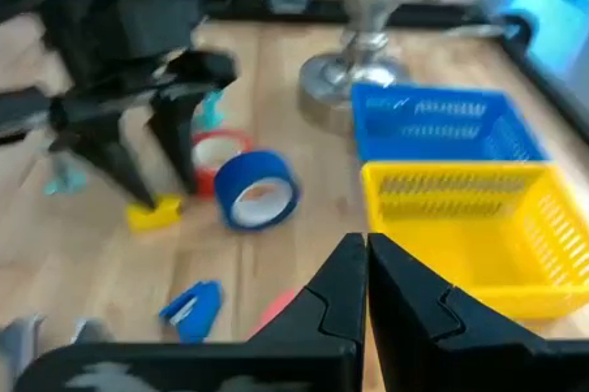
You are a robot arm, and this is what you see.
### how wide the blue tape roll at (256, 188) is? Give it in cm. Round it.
Around 5 cm, I'd say.

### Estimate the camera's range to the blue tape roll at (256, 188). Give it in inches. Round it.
The blue tape roll at (256, 188) sits about 12 in away.

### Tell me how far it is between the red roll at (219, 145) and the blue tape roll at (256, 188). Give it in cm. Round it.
Looks like 8 cm.

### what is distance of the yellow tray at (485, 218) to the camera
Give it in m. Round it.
That's 0.35 m.

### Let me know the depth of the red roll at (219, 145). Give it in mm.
371 mm.

